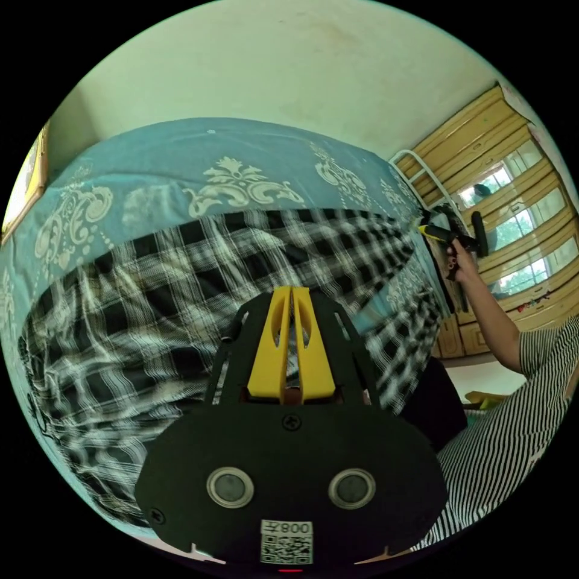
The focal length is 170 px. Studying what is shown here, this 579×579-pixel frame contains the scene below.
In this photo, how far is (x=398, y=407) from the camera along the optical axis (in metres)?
0.251

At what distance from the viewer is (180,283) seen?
181 mm

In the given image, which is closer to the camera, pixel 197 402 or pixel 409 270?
pixel 197 402

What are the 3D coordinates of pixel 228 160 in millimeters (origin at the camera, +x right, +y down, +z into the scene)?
(-127, -271, 263)

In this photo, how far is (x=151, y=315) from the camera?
6.16 inches

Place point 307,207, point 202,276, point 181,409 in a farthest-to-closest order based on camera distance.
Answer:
point 307,207 → point 202,276 → point 181,409

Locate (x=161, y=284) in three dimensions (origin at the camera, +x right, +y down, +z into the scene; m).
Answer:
(-0.158, -0.013, 0.169)

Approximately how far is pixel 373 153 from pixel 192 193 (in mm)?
1003

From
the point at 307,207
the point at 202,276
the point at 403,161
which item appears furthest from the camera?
the point at 403,161

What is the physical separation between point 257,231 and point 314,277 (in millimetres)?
112

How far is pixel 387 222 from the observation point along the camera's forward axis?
430mm

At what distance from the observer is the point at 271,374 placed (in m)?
0.067

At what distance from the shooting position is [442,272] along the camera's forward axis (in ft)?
1.441

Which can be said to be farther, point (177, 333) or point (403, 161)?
point (403, 161)

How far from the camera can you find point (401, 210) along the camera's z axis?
0.556 m

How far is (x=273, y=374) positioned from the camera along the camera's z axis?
0.067m

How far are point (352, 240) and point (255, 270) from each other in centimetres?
22.1

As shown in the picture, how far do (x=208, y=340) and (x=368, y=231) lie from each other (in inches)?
15.70

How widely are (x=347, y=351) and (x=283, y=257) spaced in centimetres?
19.6

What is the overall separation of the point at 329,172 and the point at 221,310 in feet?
1.498

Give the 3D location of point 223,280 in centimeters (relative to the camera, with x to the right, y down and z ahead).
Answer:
(-8.7, -1.9, 20.5)

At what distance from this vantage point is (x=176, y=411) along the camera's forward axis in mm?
139

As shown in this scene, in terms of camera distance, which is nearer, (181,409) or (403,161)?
(181,409)
